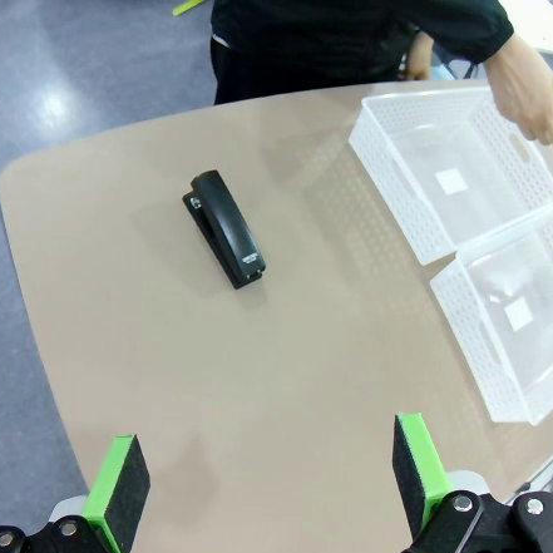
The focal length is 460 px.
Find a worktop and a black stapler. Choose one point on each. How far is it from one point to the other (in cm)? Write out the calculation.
Worktop: at (198, 378), depth ≈ 43.5 cm
Black stapler: at (225, 228), depth ≈ 43.4 cm
Offset in the image plane ≈ 14.6 cm
Depth offset = 43.5 - 43.4 = 0.1 cm
Total distance = sqrt(offset in the image plane^2 + depth offset^2) = sqrt(14.6^2 + 0.1^2) = 14.6 cm
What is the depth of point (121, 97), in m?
1.627
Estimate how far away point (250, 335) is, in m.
0.458
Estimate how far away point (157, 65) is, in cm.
170.4
